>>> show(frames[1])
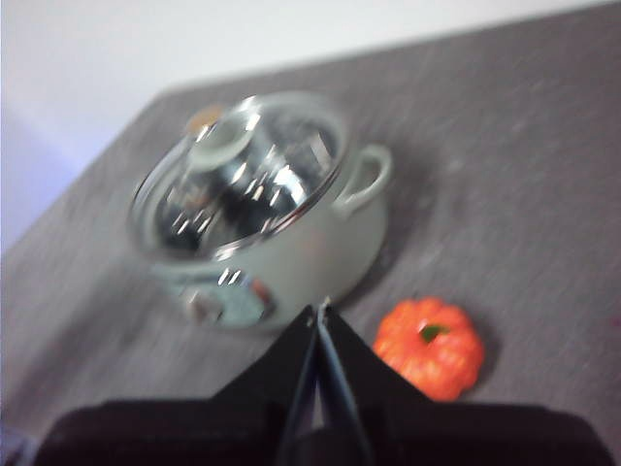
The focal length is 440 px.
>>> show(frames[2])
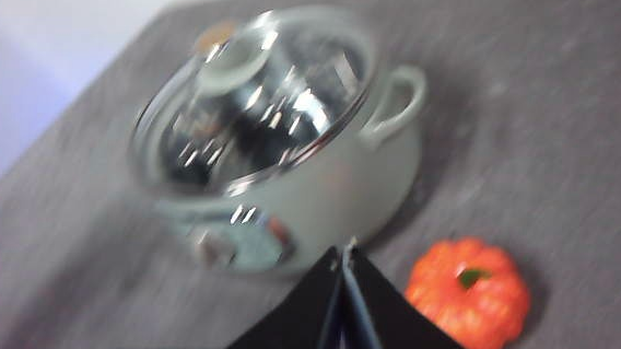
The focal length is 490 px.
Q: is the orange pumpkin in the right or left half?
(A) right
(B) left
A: (A)
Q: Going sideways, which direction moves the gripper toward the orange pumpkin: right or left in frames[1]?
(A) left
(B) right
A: (B)
